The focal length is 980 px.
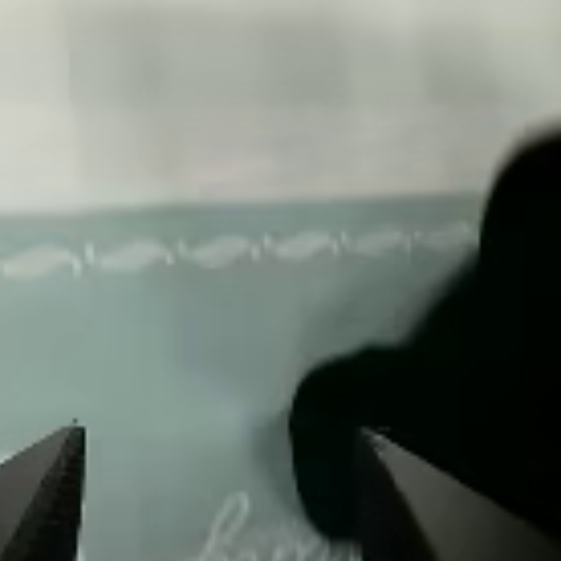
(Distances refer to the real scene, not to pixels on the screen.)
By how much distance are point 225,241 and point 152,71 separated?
68 millimetres

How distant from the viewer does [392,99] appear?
0.409 meters

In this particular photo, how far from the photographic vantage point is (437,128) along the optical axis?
0.417 meters

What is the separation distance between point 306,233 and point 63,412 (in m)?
0.118

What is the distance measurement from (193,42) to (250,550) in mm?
189

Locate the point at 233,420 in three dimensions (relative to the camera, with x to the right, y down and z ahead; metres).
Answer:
(-0.017, 0.051, 0.350)

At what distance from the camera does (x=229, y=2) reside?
382 mm

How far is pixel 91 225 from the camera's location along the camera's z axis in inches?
13.34

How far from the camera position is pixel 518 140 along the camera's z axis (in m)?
0.436

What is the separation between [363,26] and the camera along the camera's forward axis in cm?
40.9

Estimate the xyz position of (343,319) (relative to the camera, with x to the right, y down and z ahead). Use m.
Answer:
(0.024, 0.015, 0.379)

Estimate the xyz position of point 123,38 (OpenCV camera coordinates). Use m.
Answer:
(-0.057, -0.089, 0.358)

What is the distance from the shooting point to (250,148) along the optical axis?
1.226 feet

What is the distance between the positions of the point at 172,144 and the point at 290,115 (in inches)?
2.06

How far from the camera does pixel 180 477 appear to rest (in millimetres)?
337

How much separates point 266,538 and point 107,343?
0.090m

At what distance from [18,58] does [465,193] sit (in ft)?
0.626

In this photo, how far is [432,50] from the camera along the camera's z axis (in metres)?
0.423
